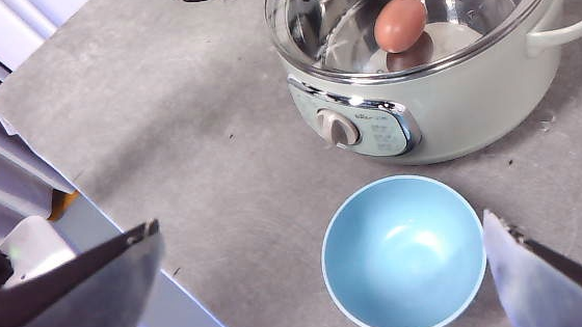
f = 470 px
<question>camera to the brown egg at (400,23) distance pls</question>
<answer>Somewhere near 421 mm.</answer>
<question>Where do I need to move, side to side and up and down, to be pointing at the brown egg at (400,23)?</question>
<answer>Just 66 mm right and 19 mm up.</answer>
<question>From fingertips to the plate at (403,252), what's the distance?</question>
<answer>Something like 266 mm.</answer>
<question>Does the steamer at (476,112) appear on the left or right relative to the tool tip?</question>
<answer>Right for the steamer at (476,112).</answer>
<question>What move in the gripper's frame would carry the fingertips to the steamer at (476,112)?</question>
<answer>Shift 112 mm right, 35 mm down and 223 mm forward.</answer>
